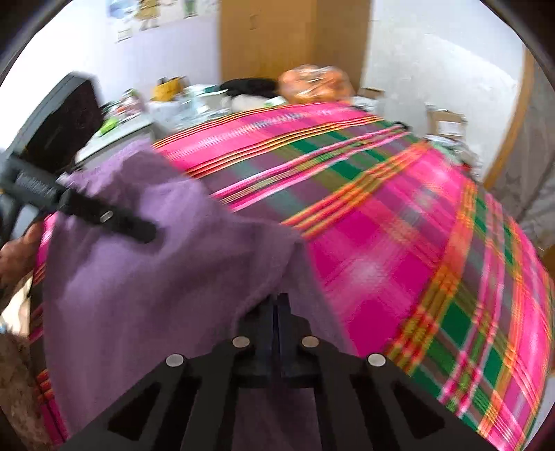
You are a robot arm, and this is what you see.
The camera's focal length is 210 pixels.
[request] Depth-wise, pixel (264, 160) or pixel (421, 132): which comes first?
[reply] pixel (264, 160)
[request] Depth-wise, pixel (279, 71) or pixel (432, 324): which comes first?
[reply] pixel (432, 324)
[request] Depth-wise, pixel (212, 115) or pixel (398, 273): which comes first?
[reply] pixel (398, 273)
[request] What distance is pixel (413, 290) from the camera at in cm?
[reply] 14.7
